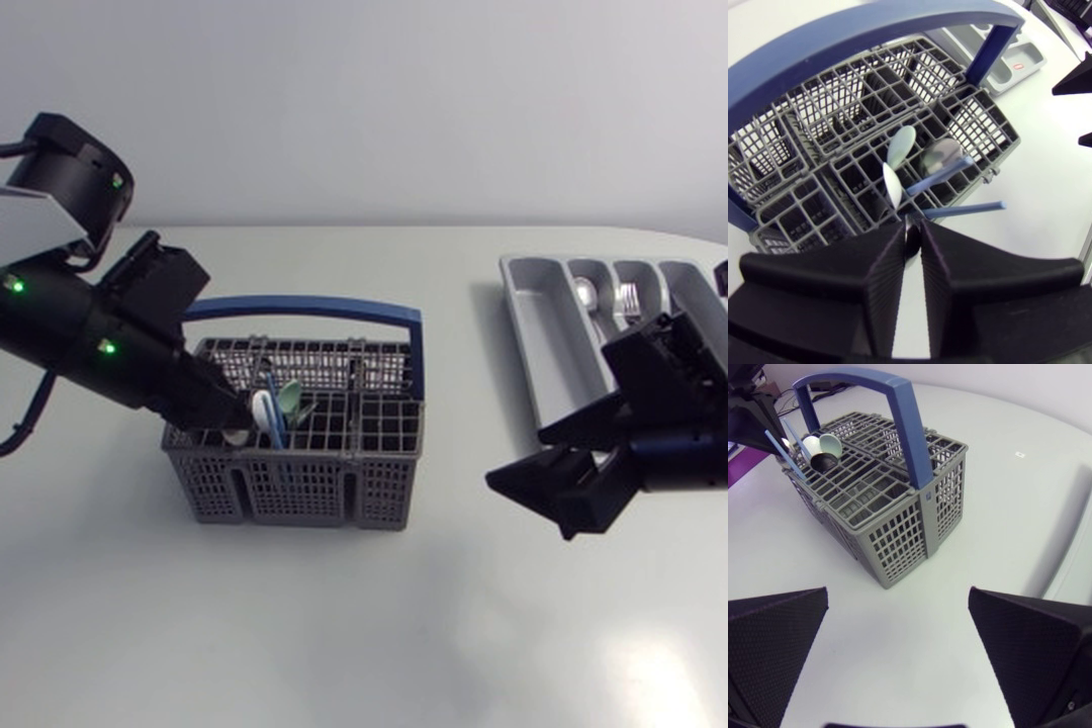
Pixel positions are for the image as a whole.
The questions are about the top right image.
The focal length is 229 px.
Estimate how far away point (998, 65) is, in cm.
39.4
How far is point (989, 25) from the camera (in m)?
0.417
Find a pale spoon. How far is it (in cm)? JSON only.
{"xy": [899, 152], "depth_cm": 12.8}
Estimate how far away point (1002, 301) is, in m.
0.040
